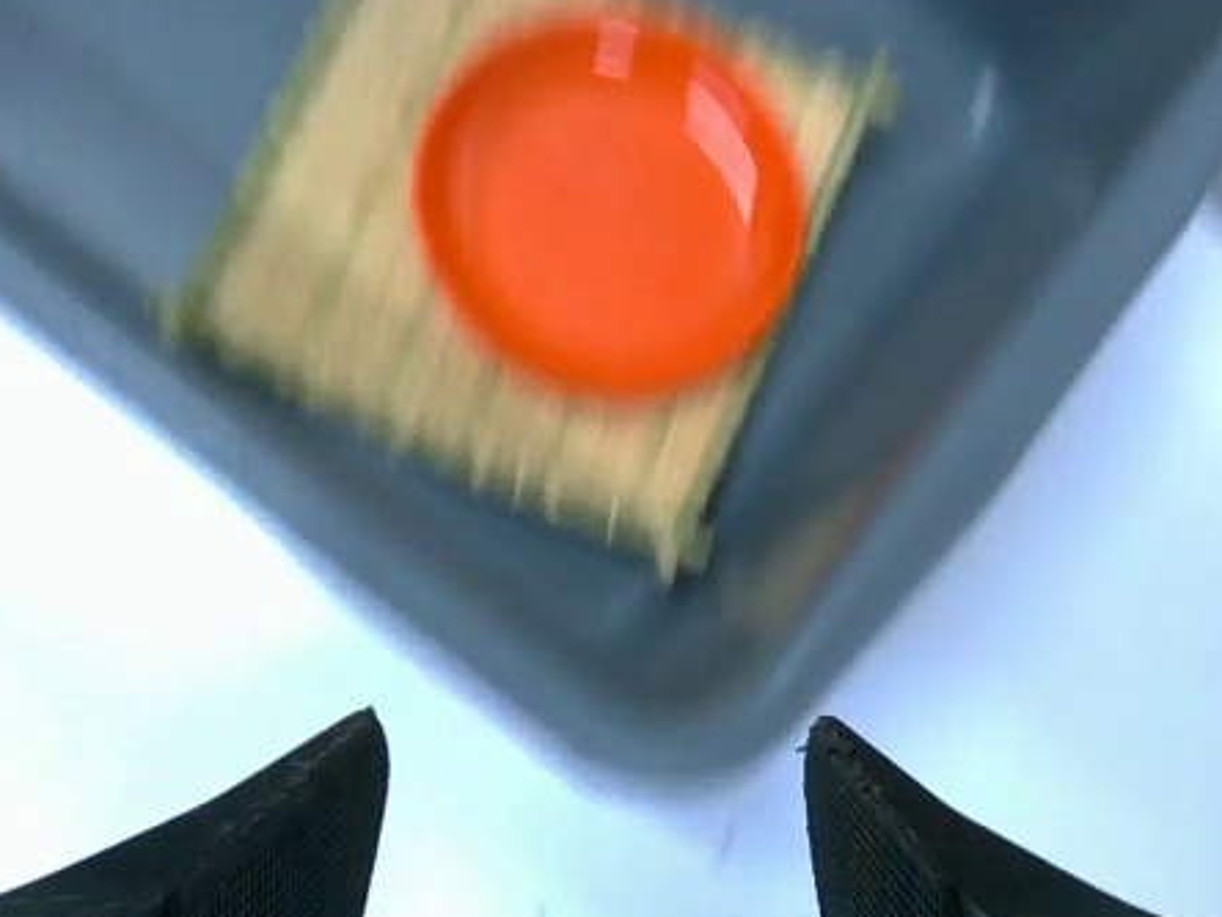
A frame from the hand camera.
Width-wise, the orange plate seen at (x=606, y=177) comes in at 145 mm.
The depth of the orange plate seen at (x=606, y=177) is 420 mm.
